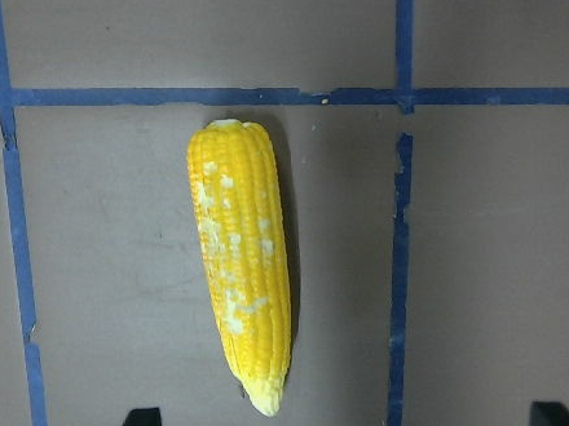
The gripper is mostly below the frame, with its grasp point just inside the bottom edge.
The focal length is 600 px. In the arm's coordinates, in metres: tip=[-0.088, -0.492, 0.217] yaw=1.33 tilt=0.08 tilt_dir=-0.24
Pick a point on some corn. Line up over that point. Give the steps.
Corn: pixel (232, 164)
Going straight down, the gripper lands at: (316, 228)
Offset right in the image ≈ -0.046 m
Offset up in the image ≈ 0.048 m
Image right, in the arm's axes = (cos(yaw), sin(yaw)) = (cos(1.33), sin(1.33)) = (0.238, 0.971)
Image up, in the arm's axes = (-sin(yaw), cos(yaw)) = (-0.971, 0.238)
Move = offset right × image right + offset up × image up = -0.046 × (0.238, 0.971) + 0.048 × (-0.971, 0.238) = (-0.058, -0.033) m
Goal = tip + move = (-0.088, -0.492) + (-0.058, -0.033) = (-0.146, -0.525) m
Length of the move = √((-0.058)² + (-0.033)²) = 0.067 m
Lined up before moving (within 0.02 m)? 0.067 ≥ 0.02, so no
